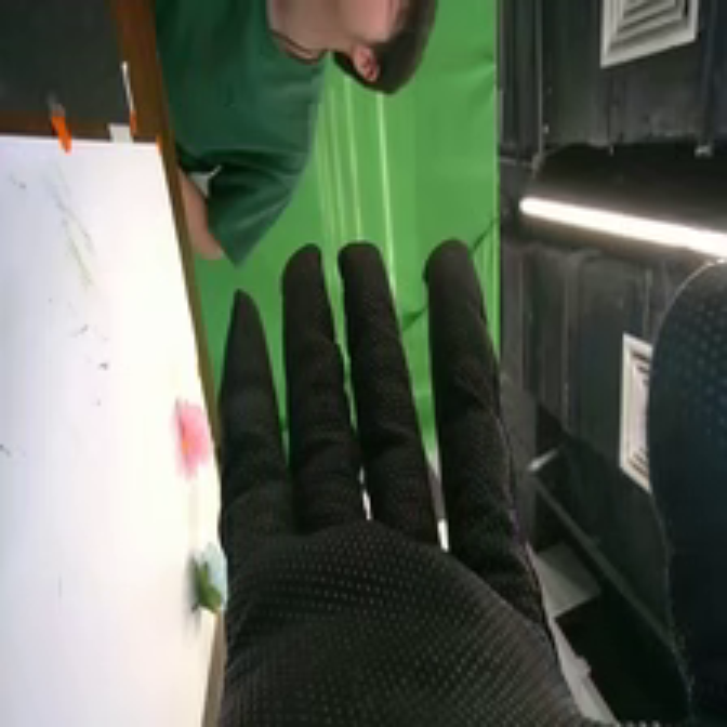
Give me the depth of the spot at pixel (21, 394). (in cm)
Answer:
about 17.6 cm
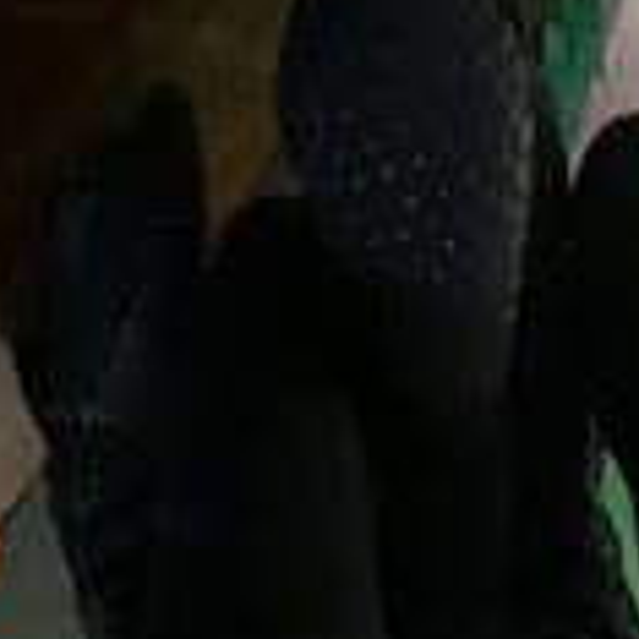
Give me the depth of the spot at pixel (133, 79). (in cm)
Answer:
about 10.3 cm
